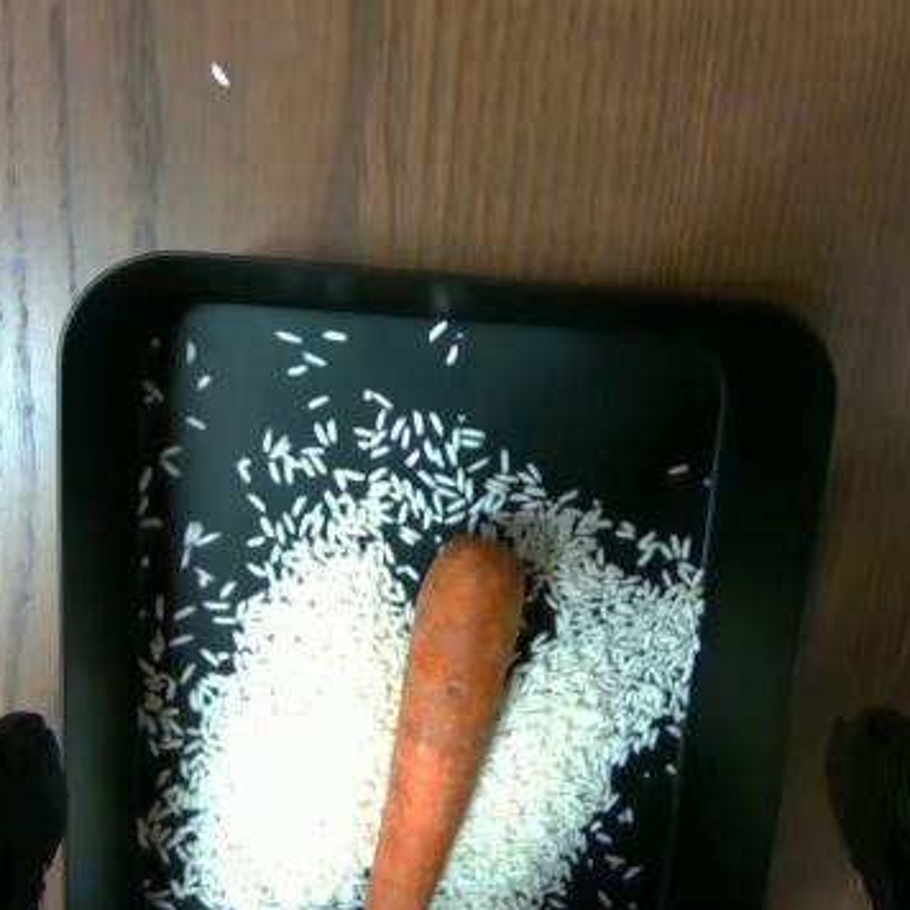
The carrot sits 0.131m from the gripper's fingertips.
From the hand's current position, the black tray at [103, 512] is to the left.
In the pointing direction, the distance still to close between the jaws and the black tray is 0.108m.
